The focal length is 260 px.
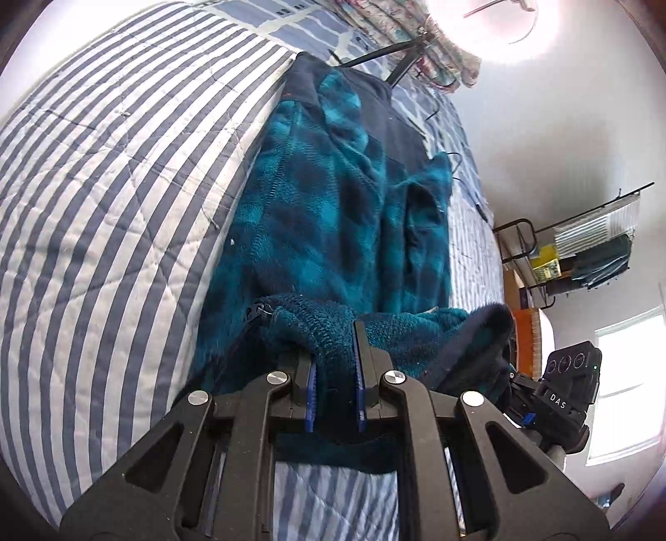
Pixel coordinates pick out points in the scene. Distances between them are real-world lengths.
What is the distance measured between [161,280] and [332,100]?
258mm

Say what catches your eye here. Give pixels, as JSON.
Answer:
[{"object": "wire rack", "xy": [583, 246]}]

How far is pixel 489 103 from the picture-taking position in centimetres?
113.0

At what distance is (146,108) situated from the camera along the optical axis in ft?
0.482

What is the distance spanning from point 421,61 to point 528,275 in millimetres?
2359

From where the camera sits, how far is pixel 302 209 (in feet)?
0.618

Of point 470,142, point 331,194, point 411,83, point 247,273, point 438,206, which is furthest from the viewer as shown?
point 470,142

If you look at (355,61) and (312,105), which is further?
(355,61)

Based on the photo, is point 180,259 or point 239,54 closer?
point 180,259

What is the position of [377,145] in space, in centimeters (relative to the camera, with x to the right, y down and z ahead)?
(5.7, -15.1, 30.0)

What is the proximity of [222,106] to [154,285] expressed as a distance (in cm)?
18.0

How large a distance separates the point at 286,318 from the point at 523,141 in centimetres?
196.2

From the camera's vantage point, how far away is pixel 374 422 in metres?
0.065

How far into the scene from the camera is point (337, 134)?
9.29 inches

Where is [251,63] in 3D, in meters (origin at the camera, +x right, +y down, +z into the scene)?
(-0.104, -0.256, 0.239)

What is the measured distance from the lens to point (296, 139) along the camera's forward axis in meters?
0.206

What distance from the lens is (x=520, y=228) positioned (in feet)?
5.927

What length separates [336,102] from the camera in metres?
0.256
